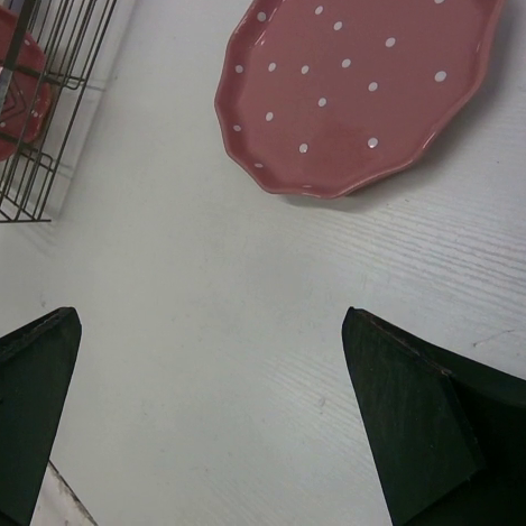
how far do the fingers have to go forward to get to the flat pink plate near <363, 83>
19.4 centimeters.
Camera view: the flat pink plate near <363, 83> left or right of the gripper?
Right.
